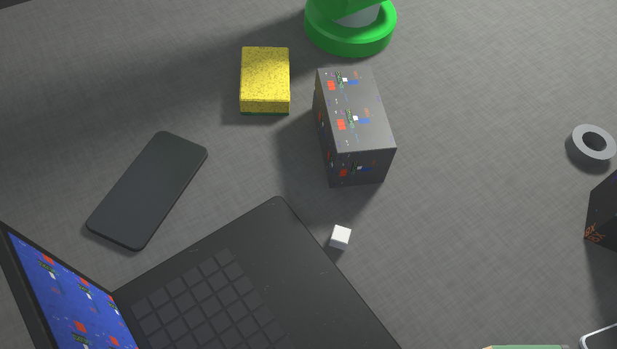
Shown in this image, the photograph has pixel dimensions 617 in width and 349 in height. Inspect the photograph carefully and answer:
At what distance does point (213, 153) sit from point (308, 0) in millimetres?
291

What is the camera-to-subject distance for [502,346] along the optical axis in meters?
0.466

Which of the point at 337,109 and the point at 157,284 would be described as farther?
the point at 337,109

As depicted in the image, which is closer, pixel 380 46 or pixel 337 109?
pixel 337 109

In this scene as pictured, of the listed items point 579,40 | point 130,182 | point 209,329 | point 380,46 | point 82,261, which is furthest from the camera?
point 579,40

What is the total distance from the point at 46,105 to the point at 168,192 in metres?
0.219

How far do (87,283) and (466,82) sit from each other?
0.554 metres

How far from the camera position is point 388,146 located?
0.505 meters

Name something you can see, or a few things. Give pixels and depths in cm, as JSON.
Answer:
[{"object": "sponge", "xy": [265, 81], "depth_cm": 60.2}, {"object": "box", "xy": [352, 126], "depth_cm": 51.7}, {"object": "phone", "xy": [147, 191], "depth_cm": 53.0}]

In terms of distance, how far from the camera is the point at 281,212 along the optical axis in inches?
20.63

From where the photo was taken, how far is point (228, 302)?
1.523 ft

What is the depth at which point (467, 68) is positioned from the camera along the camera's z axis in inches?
27.10

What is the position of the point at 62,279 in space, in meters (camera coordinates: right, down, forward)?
(-0.185, 0.079, 0.345)

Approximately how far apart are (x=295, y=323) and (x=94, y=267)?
0.222 meters

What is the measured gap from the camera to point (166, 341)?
0.441 m

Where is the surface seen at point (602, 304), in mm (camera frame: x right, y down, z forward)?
(324, 143, 505)

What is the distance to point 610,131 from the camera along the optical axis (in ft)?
2.106

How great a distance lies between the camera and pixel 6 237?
29.3 cm
